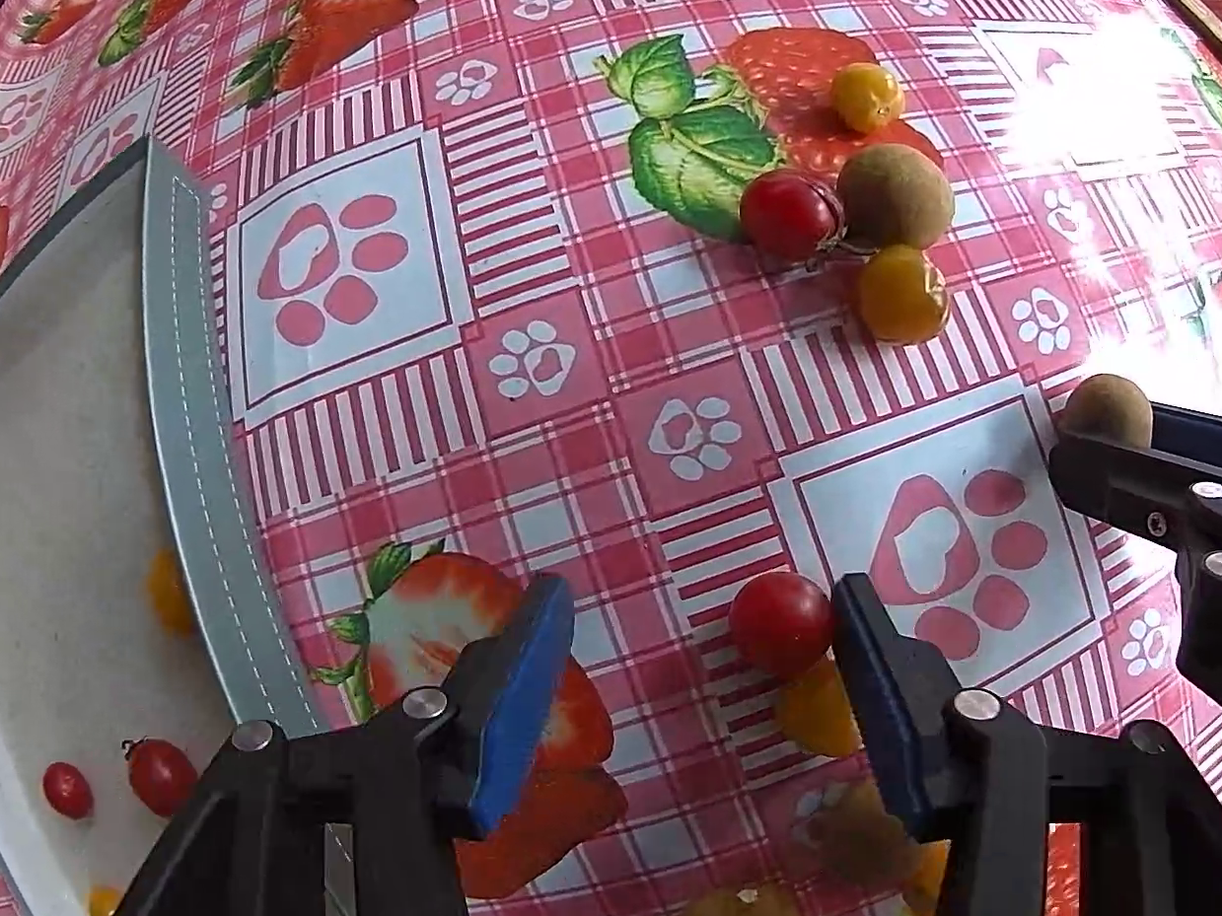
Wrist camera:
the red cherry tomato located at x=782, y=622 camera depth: 10.9 centimeters
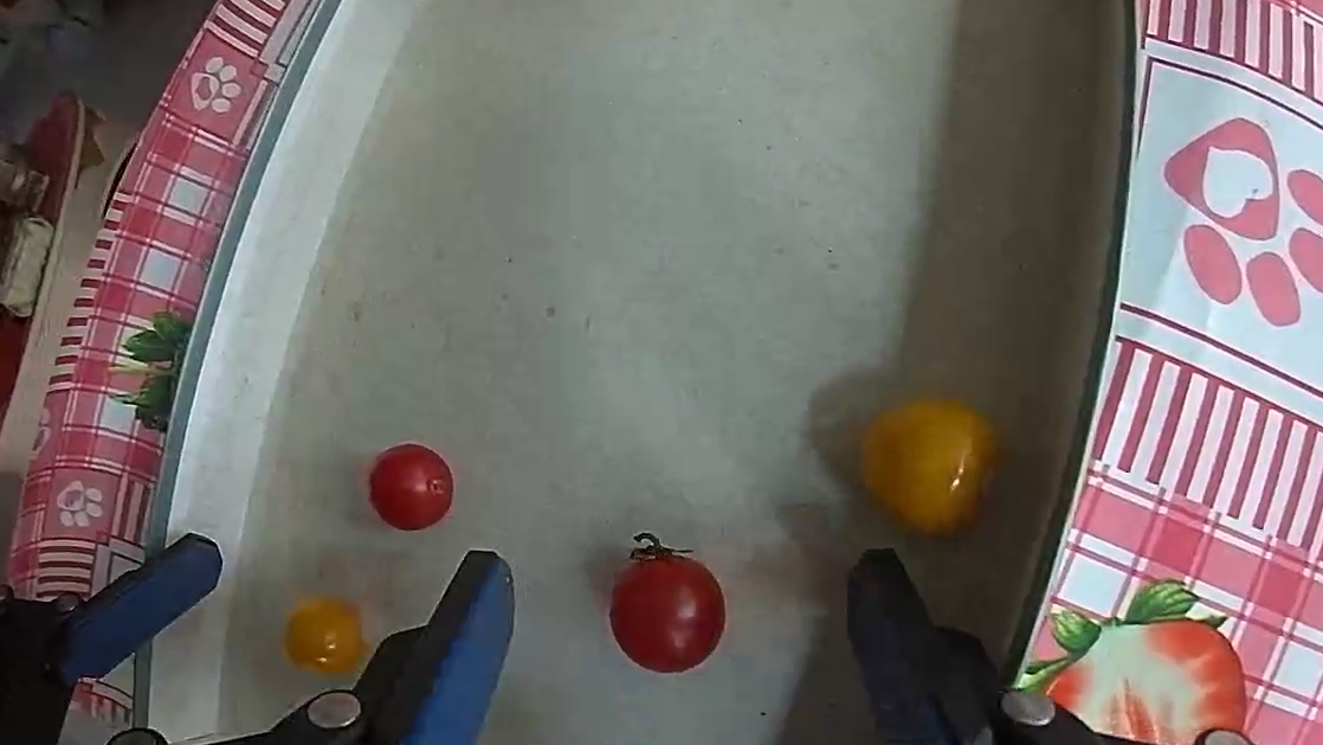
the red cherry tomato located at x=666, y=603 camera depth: 12.5 centimeters
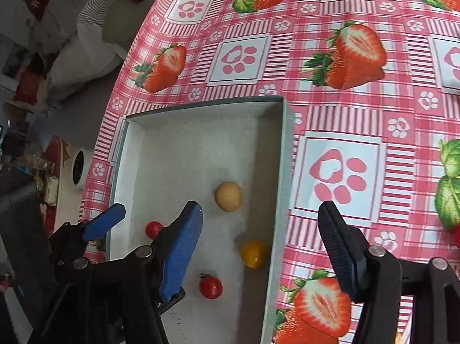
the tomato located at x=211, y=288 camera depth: 17.0 centimeters
